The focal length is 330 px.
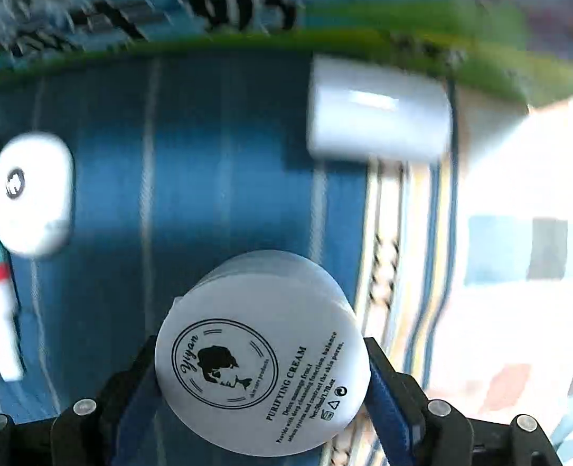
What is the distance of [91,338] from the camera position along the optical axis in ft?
0.39

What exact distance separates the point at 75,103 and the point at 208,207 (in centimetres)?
8.0

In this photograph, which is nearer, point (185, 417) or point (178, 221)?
point (185, 417)

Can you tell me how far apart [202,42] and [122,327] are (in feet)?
0.40

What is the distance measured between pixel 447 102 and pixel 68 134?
0.15m

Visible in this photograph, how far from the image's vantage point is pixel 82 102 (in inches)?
4.43

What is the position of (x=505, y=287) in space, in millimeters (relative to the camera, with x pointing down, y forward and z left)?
(21, 114, -93)

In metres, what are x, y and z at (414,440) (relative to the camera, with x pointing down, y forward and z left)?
(0.047, 0.060, -0.031)

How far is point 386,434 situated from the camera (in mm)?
71

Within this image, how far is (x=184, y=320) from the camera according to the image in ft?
0.26

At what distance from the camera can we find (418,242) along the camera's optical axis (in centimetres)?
11.3

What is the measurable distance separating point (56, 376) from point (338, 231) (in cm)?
15.3

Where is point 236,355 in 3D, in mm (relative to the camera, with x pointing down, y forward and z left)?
(32, 81, 13)

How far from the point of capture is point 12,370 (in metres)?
0.12

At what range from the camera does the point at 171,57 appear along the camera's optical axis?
11.1 cm

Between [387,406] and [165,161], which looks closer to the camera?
[387,406]

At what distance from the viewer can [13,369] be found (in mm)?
122

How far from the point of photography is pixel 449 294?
0.12 meters

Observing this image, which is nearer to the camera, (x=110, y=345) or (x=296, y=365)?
(x=296, y=365)

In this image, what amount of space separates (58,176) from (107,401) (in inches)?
3.76

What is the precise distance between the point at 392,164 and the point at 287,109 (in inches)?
1.68
